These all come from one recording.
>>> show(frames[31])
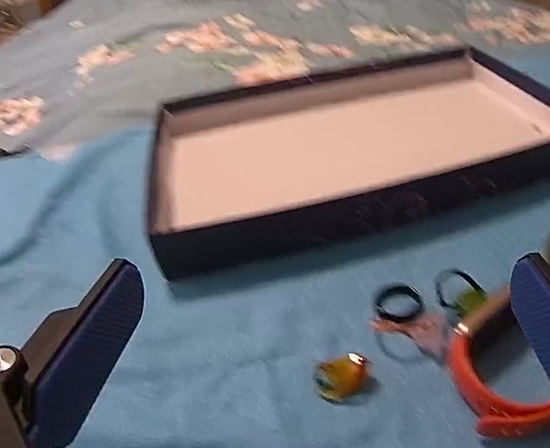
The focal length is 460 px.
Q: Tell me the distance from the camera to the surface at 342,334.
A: 8.0 in
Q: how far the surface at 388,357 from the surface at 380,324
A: 0.7 in
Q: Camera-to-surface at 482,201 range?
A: 10.1 in
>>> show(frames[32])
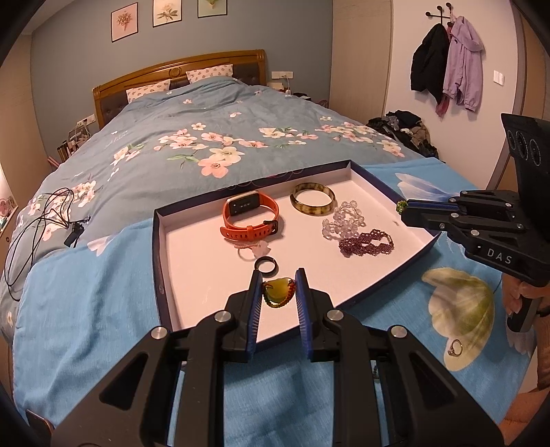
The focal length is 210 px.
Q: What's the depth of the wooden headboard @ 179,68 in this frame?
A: 56.4 in
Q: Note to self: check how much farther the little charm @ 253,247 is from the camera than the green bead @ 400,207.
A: 2.1 in
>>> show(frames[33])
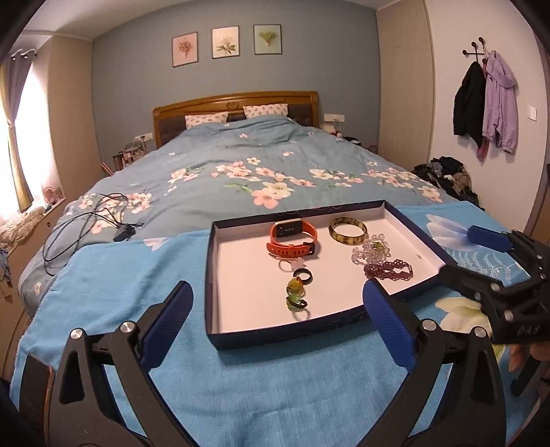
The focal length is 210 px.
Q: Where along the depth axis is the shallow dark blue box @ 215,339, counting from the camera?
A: 5.9 in
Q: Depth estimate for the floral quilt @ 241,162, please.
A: 33.5 in
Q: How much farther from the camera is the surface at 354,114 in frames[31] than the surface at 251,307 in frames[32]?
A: 11.1 in
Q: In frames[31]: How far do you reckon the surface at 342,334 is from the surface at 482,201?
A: 4.9 in
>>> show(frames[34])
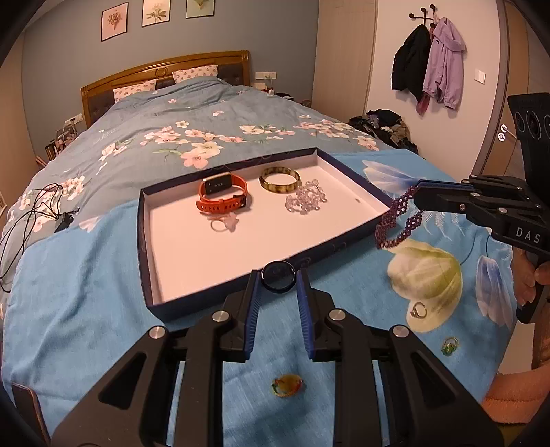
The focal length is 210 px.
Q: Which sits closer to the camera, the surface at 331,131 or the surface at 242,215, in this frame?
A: the surface at 242,215
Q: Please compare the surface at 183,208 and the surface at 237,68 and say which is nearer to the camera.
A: the surface at 183,208
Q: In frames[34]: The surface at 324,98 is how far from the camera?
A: 85.7 in
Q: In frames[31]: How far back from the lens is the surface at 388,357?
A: 7.4 in
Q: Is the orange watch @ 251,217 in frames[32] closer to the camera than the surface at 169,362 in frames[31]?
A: no
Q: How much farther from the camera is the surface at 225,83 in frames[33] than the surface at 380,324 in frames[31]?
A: 64.1 in
